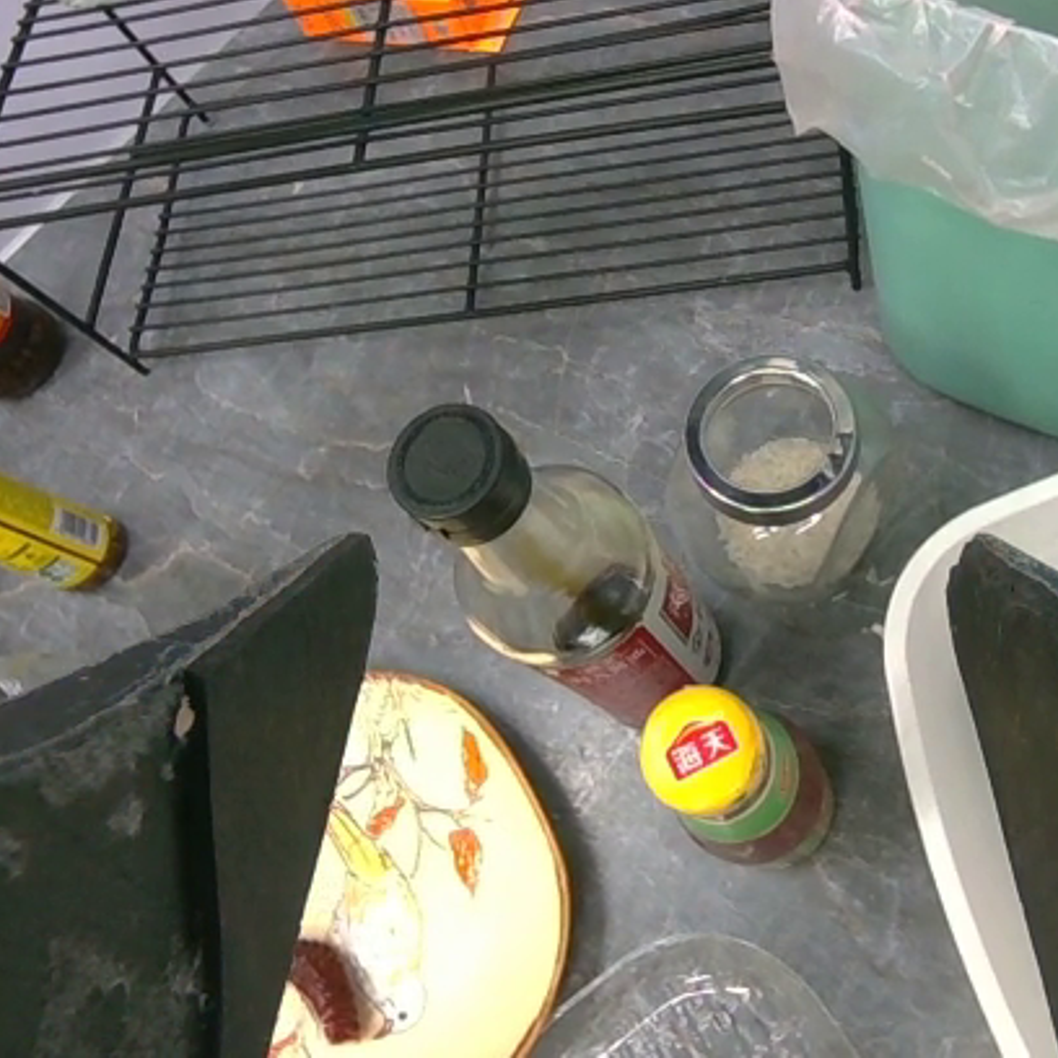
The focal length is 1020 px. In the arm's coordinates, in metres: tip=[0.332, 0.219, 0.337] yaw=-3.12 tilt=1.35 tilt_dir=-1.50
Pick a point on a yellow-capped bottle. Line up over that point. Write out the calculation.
Yellow-capped bottle: at (737, 771)
Spot straight below the gripper: (763, 731)
Gap right in the picture ≈ -0.007 m
Gap up in the picture ≈ -0.011 m
Picture right, in the arm's axes = (cos(yaw), sin(yaw)) = (cos(-3.12), sin(-3.12)) = (-1.000, -0.022)
Picture up, in the arm's axes = (-sin(yaw), cos(yaw)) = (0.022, -1.000)
Move = gap right · picture right + gap up · picture up = -0.007 · (-1.000, -0.022) + (-0.011) · (0.022, -1.000) = (0.007, 0.011) m
New position = tip + move = (0.332, 0.219) + (0.007, 0.011) = (0.339, 0.230) m
Distance to move = √(0.007² + 0.011²) = 0.013 m
Lined up before moving (within 0.02 m)? 0.013 < 0.02, so yes
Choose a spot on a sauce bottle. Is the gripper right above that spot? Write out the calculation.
Sauce bottle: at (569, 589)
Spot straight below the gripper: (763, 731)
Gap right in the picture ≈ -0.055 m
Gap up in the picture ≈ 0.043 m
Picture right, in the arm's axes = (cos(yaw), sin(yaw)) = (cos(-3.12), sin(-3.12)) = (-1.000, -0.022)
Picture up, in the arm's axes = (-sin(yaw), cos(yaw)) = (0.022, -1.000)
Move = gap right · picture right + gap up · picture up = -0.055 · (-1.000, -0.022) + 0.043 · (0.022, -1.000) = (0.056, -0.042) m
New position = tip + move = (0.332, 0.219) + (0.056, -0.042) = (0.388, 0.177) m
Distance to move = √(0.056² + (-0.042)²) = 0.070 m
Lined up (within 0.02 m)? 0.070 ≥ 0.02, so no
